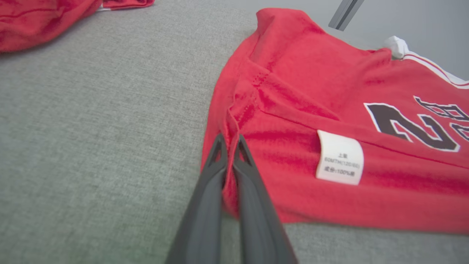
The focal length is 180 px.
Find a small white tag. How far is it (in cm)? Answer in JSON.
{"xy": [342, 160], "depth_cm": 10.7}
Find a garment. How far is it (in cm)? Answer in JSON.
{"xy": [303, 84], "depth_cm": 15.6}
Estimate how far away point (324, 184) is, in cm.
10.4
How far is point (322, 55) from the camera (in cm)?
18.0
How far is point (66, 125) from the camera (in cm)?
10.4
